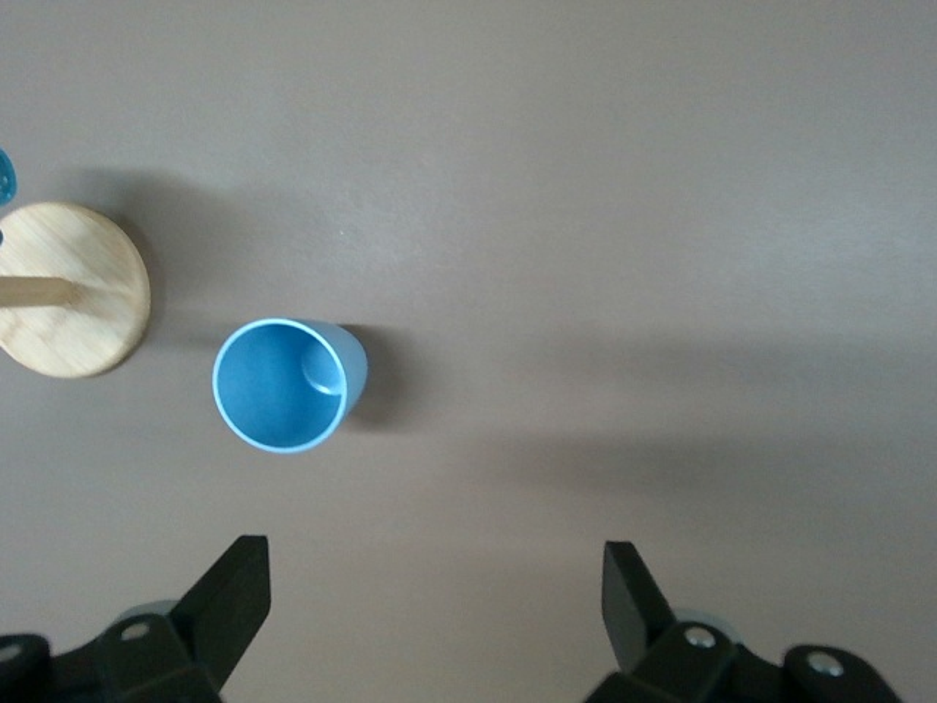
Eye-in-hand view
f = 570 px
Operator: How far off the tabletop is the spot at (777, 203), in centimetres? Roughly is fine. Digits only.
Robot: 0
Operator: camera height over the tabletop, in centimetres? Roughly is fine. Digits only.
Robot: 42
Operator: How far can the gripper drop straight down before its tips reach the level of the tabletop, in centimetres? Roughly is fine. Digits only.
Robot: 26
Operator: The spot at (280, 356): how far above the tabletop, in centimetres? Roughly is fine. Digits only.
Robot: 3
